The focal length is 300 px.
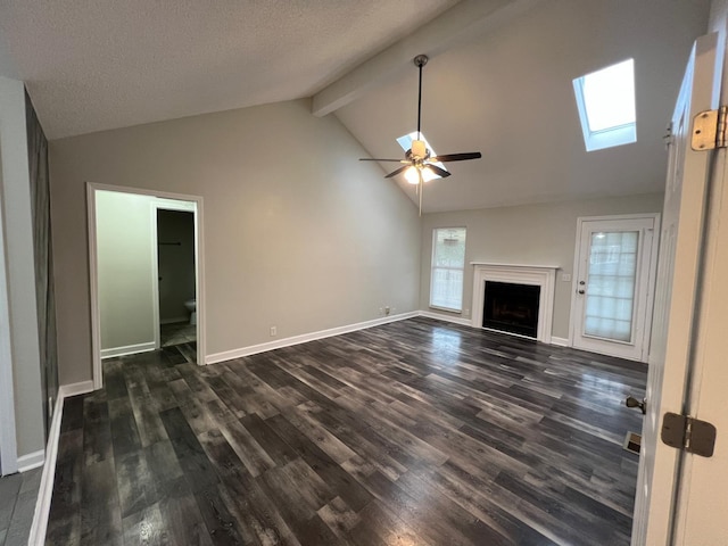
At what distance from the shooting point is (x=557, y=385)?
3.36m

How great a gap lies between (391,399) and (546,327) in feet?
11.4

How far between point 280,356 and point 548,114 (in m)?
4.48

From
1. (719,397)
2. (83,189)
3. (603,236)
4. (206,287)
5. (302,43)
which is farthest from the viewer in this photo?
(603,236)

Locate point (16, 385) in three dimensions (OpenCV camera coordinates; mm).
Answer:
(-2094, 675, 1783)

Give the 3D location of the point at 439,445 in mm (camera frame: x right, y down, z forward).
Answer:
(583, 1329, 2281)

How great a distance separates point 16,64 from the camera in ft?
4.89

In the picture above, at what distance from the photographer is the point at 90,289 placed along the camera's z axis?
294 cm

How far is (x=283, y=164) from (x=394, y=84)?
1.81 metres

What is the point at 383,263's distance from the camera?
5.81 meters

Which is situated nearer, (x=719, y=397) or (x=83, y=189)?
(x=719, y=397)

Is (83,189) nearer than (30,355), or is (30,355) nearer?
(30,355)

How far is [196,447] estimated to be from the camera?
2195 millimetres

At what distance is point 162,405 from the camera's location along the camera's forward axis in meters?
2.77

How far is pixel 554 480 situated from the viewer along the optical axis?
1.95 meters

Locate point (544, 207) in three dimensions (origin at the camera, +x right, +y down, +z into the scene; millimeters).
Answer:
(3020, -1096, 4957)

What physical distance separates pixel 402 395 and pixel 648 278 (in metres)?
3.87

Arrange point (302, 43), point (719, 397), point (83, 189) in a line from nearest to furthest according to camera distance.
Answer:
point (719, 397)
point (302, 43)
point (83, 189)

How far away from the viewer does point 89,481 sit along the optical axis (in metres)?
1.86

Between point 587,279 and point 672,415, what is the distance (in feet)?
15.5

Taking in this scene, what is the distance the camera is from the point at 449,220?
617cm

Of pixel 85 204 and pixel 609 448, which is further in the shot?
pixel 85 204

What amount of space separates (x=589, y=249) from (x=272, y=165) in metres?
4.90
